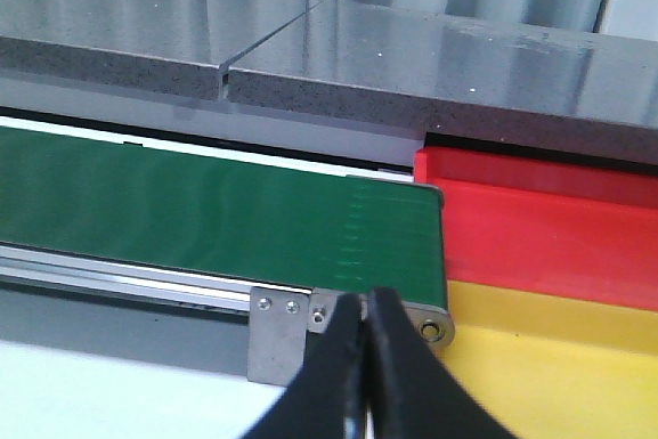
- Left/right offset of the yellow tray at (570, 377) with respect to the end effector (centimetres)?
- Right by 13.1 cm
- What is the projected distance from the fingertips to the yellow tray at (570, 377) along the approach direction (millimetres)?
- Approximately 201 mm
